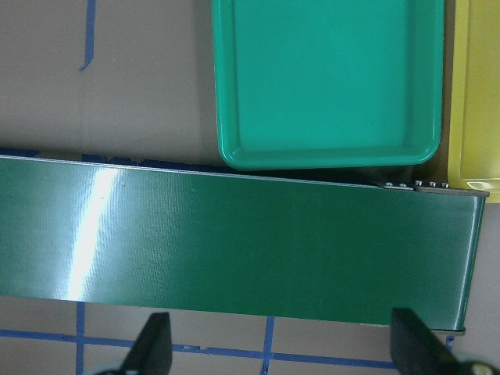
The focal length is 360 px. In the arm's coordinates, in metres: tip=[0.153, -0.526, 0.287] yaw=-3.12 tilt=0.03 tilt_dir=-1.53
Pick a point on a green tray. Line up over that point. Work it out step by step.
Green tray: at (326, 83)
Spot straight below the gripper: (263, 225)
Offset right in the picture ≈ 0.078 m
Offset up in the picture ≈ 0.155 m
Picture right, in the arm's axes = (cos(yaw), sin(yaw)) = (cos(-3.12), sin(-3.12)) = (-1.000, -0.022)
Picture up, in the arm's axes = (-sin(yaw), cos(yaw)) = (0.022, -1.000)
Move = offset right · picture right + offset up · picture up = 0.078 · (-1.000, -0.022) + 0.155 · (0.022, -1.000) = (-0.075, -0.157) m
Target = tip + move = (0.153, -0.526) + (-0.075, -0.157) = (0.078, -0.683) m
Length of the move = √((-0.075)² + (-0.157)²) = 0.174 m
Lined up before the move (within 0.02 m)? 0.174 ≥ 0.02, so no
